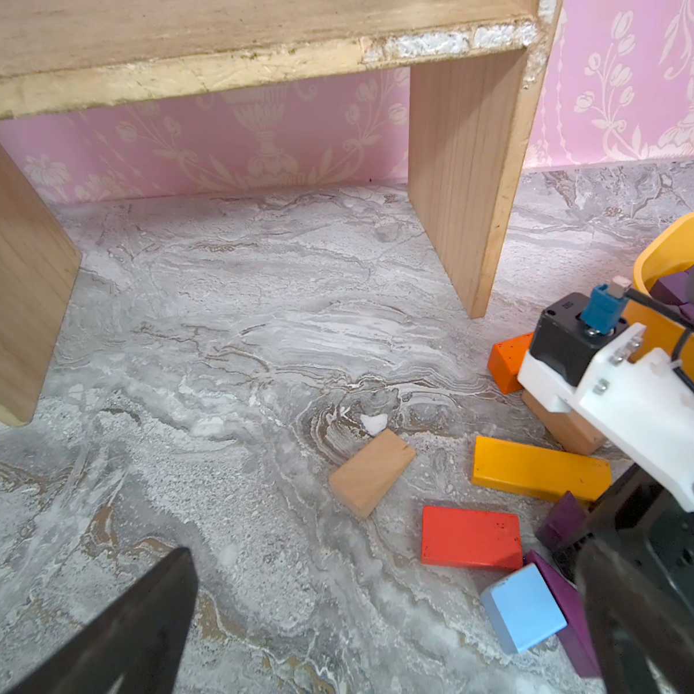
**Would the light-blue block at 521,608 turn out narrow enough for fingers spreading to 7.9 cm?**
Yes

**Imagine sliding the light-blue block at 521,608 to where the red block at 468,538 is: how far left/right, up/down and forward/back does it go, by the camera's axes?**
Left 2.1 cm, up 1.8 cm, forward 3.4 cm

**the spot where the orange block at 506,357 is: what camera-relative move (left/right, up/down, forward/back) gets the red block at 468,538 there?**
Right 4.2 cm, up 10.1 cm, forward 6.2 cm

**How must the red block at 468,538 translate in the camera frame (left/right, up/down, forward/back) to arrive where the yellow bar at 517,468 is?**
Right 3.9 cm, up 3.2 cm, forward 2.5 cm

